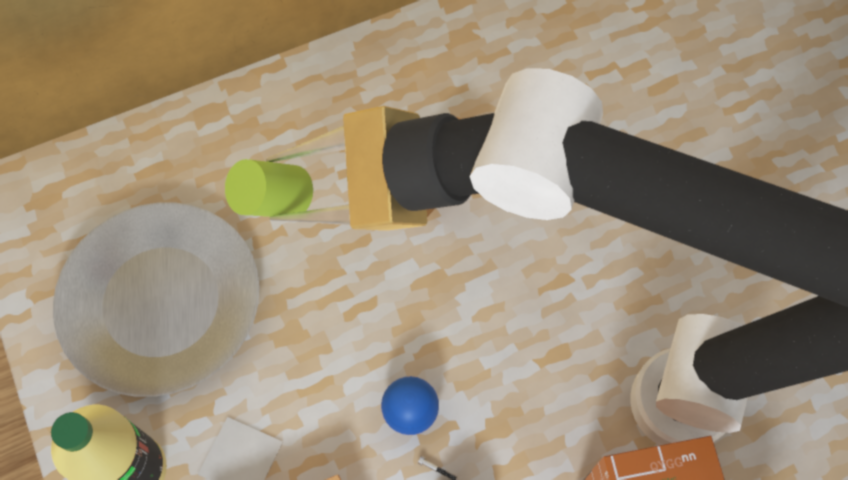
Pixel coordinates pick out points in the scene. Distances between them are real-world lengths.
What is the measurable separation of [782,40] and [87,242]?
2.672 ft

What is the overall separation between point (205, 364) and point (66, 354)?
0.14 m

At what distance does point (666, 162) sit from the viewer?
667 mm

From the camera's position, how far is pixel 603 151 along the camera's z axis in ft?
2.23

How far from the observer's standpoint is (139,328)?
103.0cm

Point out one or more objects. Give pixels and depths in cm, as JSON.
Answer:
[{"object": "cylinder", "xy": [267, 188], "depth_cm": 83.0}, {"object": "plate", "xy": [156, 299], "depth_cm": 104.2}]

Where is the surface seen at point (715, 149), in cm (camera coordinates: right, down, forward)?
(32.4, -10.1, 110.9)

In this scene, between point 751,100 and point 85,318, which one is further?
point 751,100

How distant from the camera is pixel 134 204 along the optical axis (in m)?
1.09

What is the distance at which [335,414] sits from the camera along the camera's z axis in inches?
39.30

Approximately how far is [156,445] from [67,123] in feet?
1.26

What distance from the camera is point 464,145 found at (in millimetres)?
725

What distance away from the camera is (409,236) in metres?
1.07

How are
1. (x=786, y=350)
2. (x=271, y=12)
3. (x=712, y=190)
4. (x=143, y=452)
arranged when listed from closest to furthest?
1. (x=712, y=190)
2. (x=786, y=350)
3. (x=143, y=452)
4. (x=271, y=12)

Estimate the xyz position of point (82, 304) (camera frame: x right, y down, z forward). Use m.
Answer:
(-0.353, 0.067, 1.033)

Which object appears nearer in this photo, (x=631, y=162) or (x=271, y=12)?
(x=631, y=162)

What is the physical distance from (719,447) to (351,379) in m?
0.37

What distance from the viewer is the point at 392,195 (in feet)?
2.52
